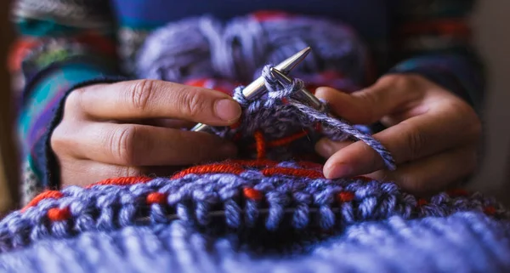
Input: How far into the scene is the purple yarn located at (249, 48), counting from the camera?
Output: 42.9 cm
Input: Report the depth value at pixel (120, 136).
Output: 35.1 cm
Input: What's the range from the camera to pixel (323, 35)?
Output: 44.2 cm
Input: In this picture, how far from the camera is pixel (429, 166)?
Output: 38.0 cm
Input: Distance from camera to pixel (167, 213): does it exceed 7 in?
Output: Yes
